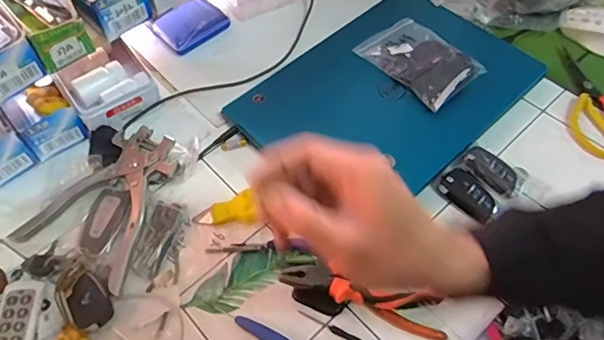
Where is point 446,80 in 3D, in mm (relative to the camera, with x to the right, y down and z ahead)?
(172, -107, 569)

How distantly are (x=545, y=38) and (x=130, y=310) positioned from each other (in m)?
0.608

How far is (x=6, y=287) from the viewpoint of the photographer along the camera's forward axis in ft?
1.540

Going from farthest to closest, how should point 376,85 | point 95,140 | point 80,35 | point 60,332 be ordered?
point 376,85 → point 95,140 → point 80,35 → point 60,332

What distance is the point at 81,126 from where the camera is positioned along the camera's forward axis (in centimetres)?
55.4

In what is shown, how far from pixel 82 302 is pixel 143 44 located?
1.190ft

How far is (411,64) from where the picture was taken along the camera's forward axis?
593 millimetres

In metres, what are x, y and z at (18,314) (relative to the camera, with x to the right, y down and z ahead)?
(-0.273, 0.139, 0.451)

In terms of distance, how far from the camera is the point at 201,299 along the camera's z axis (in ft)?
1.556

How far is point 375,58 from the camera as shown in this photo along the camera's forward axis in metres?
0.604

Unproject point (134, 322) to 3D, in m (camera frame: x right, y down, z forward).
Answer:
(-0.160, 0.146, 0.453)

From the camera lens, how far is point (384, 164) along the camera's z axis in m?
0.292

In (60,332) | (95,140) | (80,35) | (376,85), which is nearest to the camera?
(60,332)

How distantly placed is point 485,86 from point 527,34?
0.439 ft

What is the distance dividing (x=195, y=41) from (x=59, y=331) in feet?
1.295

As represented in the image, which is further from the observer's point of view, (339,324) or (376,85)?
(376,85)

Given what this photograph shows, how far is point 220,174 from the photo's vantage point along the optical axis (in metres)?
0.553

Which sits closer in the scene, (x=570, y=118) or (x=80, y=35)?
(x=80, y=35)

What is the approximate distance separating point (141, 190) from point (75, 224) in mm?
82

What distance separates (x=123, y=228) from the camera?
501 millimetres

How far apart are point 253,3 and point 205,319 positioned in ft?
1.485

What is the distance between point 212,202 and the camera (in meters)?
0.528
